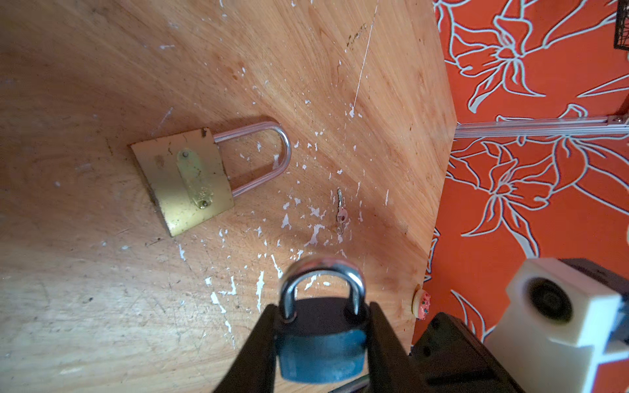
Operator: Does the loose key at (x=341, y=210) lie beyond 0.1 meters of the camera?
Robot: yes
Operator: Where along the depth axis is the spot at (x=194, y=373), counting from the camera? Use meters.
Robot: Along the camera's viewing axis, the spot at (x=194, y=373) is 0.172 meters out.
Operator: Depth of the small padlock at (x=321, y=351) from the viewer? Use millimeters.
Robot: The camera is separated from the small padlock at (x=321, y=351) by 77 millimeters.
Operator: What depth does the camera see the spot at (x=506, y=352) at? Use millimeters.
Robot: Seen from the camera, the spot at (x=506, y=352) lies at a depth of 147 millimeters.
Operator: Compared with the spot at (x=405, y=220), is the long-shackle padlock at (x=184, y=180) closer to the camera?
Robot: yes
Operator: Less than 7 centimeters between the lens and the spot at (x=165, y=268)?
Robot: no
